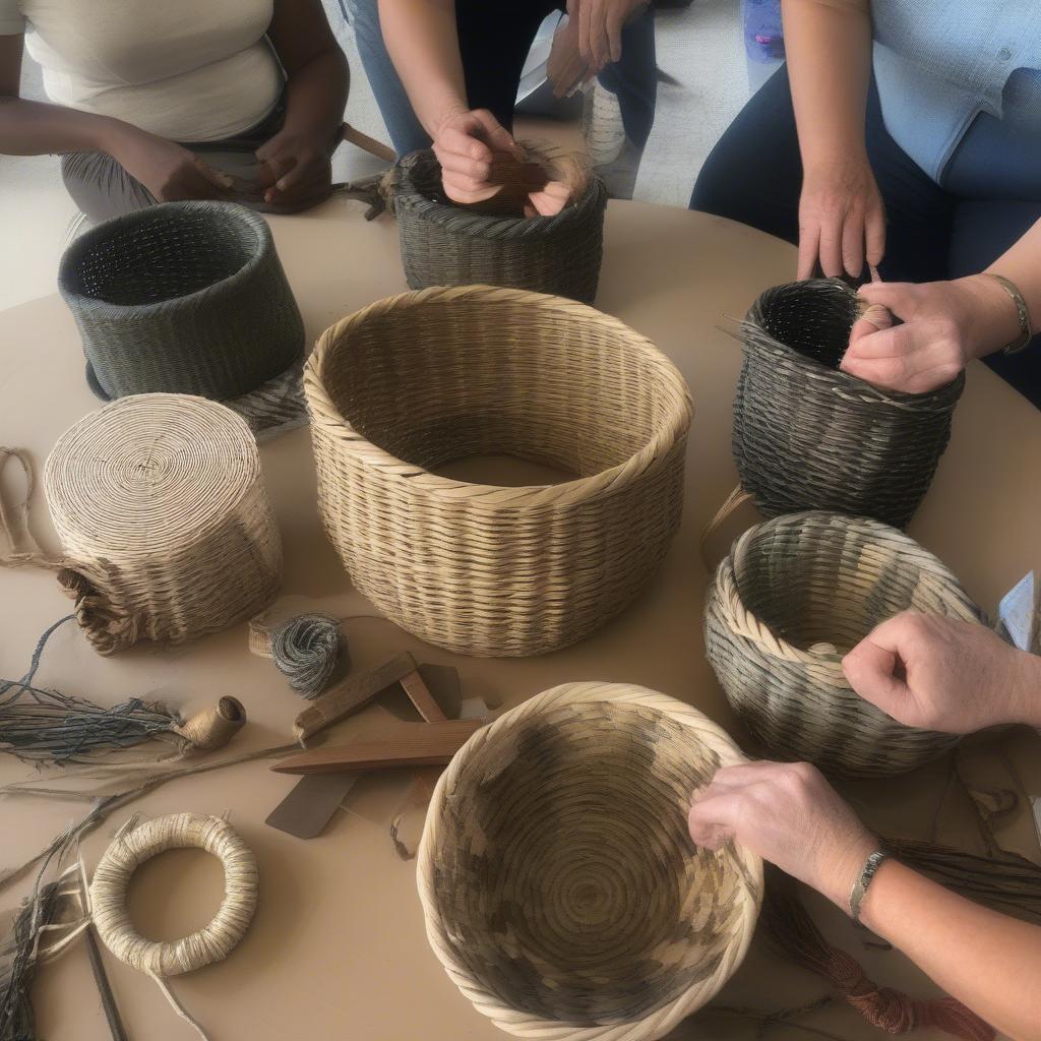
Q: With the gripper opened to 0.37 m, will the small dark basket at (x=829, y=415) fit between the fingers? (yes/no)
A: yes
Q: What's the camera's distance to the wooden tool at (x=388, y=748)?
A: roughly 1.015 m
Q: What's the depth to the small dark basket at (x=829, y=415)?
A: roughly 1.063 m
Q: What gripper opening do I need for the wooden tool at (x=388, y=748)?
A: roughly 0.028 m
